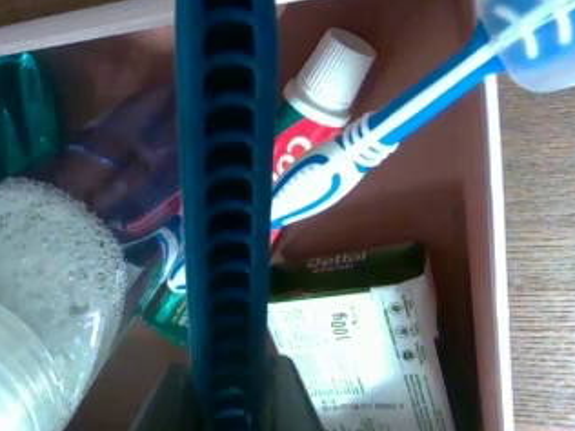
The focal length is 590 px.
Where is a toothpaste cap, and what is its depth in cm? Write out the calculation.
Pixel: (321, 90)
Edge pixels: (307, 117), (358, 37)
Span in the image = √((358 - 307)² + (117 - 37)²) = 95 px
Real span ≈ 2.7 cm
Depth = focal length · real span / span in the image = 590 · 2.7 / 95 = 16.8 cm
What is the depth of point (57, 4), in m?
0.209
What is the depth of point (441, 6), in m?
0.168
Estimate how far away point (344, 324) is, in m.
0.189
